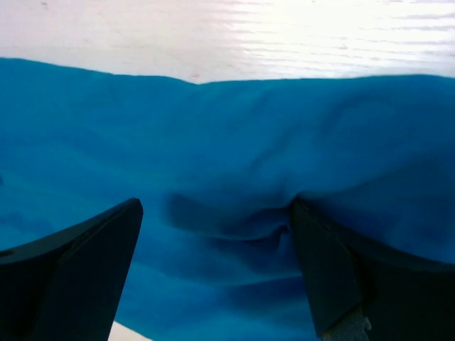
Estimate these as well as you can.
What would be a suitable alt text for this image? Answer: Two dark gripper fingers over a wrinkled blue cloth on a pale surface.
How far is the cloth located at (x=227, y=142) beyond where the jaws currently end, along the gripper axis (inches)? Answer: 1.0
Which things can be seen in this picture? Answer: A blue cloth, a pale surface beneath it and two dark gripper fingers are in view.
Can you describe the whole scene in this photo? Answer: A piece of blue fabric lies on a pale, whitish surface and fills most of the view. The fabric is wrinkled and bunched up near two dark gripper fingers, which reach in from the bottom of the picture.
